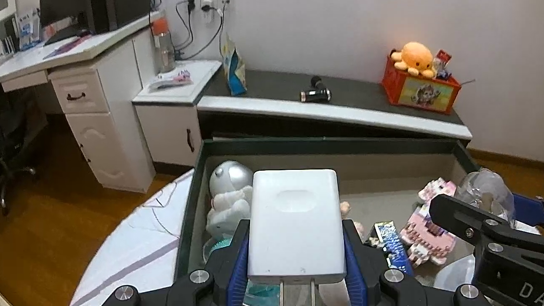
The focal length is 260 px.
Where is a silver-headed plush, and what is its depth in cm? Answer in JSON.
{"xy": [228, 194], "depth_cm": 19.1}
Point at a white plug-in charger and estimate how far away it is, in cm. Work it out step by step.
Pixel: (295, 223)
Endpoints: (249, 244), (343, 241)
Apparent size = sqrt((343 - 249)^2 + (244 - 241)^2) = 94 px
Physical size: about 3.8 cm
Depth = focal length * physical size / apparent size = 260 * 3.8 / 94 = 10.5 cm
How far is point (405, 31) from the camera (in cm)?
103.0
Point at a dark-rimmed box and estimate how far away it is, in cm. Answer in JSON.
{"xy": [325, 146], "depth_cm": 24.5}
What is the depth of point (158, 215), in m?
0.226
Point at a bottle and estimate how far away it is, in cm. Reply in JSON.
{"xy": [484, 190], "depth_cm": 14.2}
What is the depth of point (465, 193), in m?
0.145
